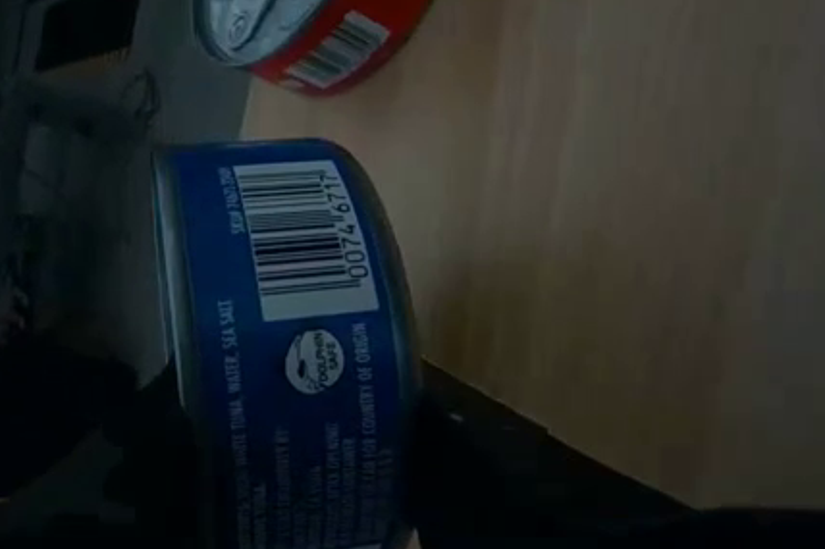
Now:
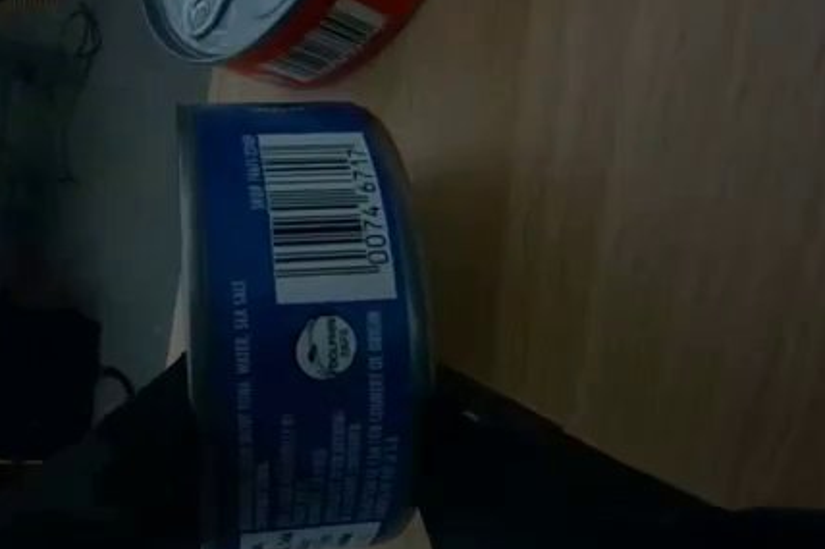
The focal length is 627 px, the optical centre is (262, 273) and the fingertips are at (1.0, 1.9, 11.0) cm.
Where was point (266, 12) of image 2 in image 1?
[290, 25]
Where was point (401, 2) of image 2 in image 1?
[403, 19]
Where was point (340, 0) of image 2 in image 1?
[349, 14]
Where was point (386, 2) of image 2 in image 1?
[389, 18]
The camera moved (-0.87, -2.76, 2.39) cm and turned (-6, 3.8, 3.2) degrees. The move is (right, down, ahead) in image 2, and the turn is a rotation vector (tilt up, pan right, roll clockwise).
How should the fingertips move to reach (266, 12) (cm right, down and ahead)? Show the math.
In image 1: (290, 25)
Lens distortion: small
Without the rotation = (290, 25) rotated by (6, -3.8, -3.2) degrees = (232, -55)
Parallax in y = -55 - 12 = -67 px
Pixels from centre = -55 - 273 = -328 px
Depth = (focal length * move down - pixels from centre * move ahead) / parallax = (627 * (-2.76) - (-328) * 2.39) / (-67) = (-1730.52 - (-783.92)) / (-67) = -946.6 / (-67) = 14.1 cm
Right of the camera = (x - centre x) * depth / focal length = (266 - 262) * 14.1 / 627 = 0.1 cm
Down from the camera = (y - centre y) * depth / focal length = (12 - 273) * 14.1 / 627 = -5.9 cm
Offset = (right, down, depth) - fingertips = (0.1, -5.9, 14.1) - (1.0, 1.9, 11.0) = (-0.9, -7.8, 3.1) cm
Would the fingertips close on that exact spot? no
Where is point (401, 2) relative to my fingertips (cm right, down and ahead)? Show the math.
In image 1: (403, 19)
Lens distortion: small
Without the rotation = (403, 19) rotated by (6, -3.8, -3.2) degrees = (349, -64)
Parallax in y = -64 - 2 = -66 px
Pixels from centre = -64 - 273 = -337 px
Depth = (focal length * move down - pixels from centre * move ahead) / parallax = (627 * (-2.76) - (-337) * 2.39) / (-66) = (-1730.52 - (-805.43)) / (-66) = -925.09 / (-66) = 14.0 cm
Right of the camera = (x - centre x) * depth / focal length = (401 - 262) * 14.0 / 627 = 3.1 cm
Down from the camera = (y - centre y) * depth / focal length = (2 - 273) * 14.0 / 627 = -6.1 cm
Offset = (right, down, depth) - fingertips = (3.1, -6.1, 14.0) - (1.0, 1.9, 11.0) = (2.1, -8.0, 3.0) cm
Would the fingertips close on that exact spot? no
